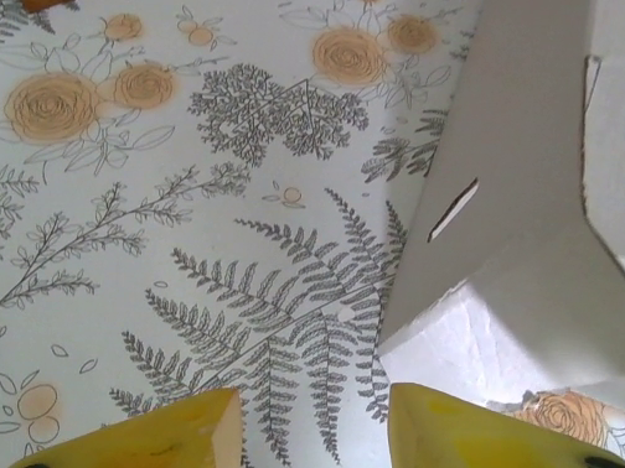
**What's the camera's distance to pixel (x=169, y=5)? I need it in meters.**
0.253 meters

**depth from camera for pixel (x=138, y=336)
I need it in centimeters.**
18.1 centimeters

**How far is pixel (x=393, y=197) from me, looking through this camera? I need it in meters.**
0.223 meters

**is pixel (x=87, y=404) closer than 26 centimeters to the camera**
Yes

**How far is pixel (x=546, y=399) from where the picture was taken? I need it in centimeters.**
19.4 centimeters

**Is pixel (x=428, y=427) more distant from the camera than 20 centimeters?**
No

